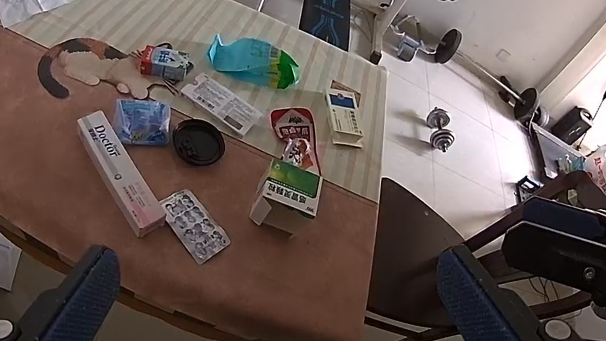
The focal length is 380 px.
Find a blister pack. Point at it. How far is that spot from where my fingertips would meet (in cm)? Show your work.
Where the fingertips would meet: at (274, 230), depth ≈ 13.1 cm
Blister pack: at (197, 224), depth ≈ 55.6 cm
Ahead = object depth - fingertip depth = 55.6 - 13.1 = 42.5 cm
Right of the fingertips ≈ -11.6 cm
Down from the fingertips ≈ 10.6 cm
Straight-line distance = sqrt(ahead^2 + right^2 + down^2) = sqrt(42.5^2 + (-11.6)^2 + 10.6^2) = 45.3 cm
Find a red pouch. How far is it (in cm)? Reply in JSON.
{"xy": [294, 128], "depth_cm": 72.8}
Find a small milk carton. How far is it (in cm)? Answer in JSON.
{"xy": [165, 60], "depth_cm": 69.4}
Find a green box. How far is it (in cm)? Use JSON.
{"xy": [287, 197], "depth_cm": 55.4}
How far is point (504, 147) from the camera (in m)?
2.427
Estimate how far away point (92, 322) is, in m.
0.089
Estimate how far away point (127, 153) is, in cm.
58.8
